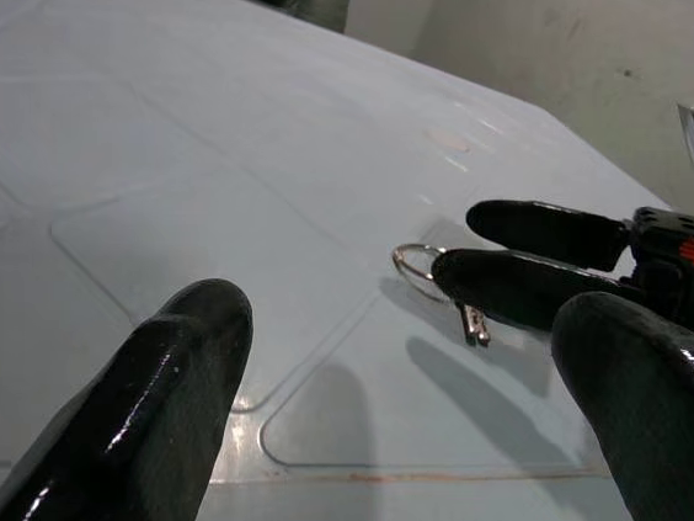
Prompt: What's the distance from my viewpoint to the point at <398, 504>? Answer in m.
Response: 0.139

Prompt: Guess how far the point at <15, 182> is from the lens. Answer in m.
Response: 0.200

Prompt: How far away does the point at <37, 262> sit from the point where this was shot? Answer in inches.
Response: 6.6

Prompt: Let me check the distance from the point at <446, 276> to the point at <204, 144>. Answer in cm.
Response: 16.5

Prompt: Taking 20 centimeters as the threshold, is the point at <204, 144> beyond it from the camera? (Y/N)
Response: Y

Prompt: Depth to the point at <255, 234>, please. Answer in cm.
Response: 23.1

